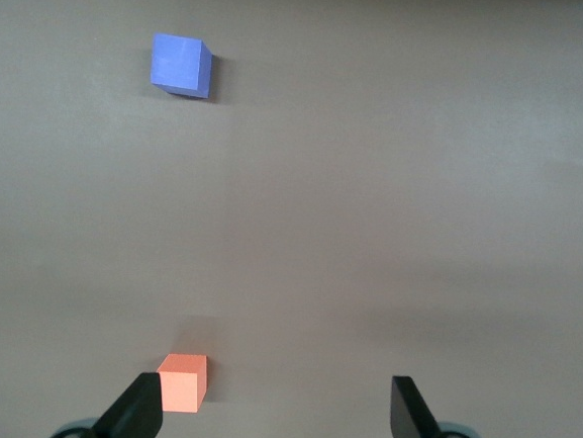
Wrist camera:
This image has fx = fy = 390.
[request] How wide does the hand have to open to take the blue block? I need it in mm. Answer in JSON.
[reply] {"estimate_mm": 74}
